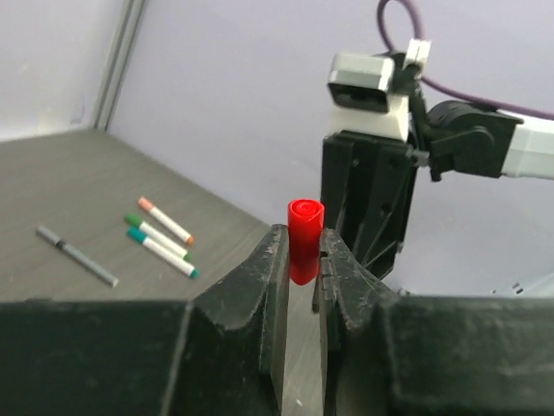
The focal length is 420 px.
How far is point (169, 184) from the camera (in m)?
0.79
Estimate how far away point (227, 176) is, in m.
0.85
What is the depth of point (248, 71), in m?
0.79
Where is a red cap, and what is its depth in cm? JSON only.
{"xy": [304, 213], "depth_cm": 13.7}
